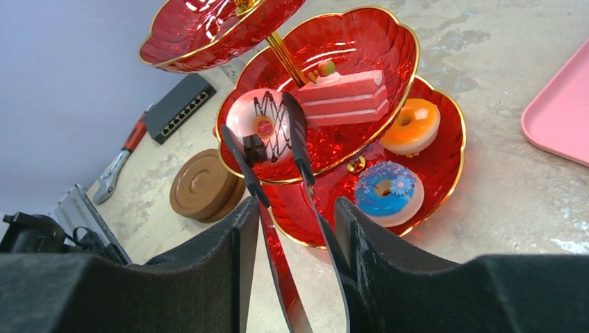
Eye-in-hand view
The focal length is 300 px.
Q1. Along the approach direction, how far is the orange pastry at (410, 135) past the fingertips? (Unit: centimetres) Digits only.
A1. 12

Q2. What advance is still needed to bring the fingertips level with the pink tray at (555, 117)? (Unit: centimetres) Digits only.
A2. 14

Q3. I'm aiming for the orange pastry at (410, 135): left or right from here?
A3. right

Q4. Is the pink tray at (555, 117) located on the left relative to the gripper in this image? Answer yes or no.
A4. No

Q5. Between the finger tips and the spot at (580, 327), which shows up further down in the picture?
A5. The spot at (580, 327)

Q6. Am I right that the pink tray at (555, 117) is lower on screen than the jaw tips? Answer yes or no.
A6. No

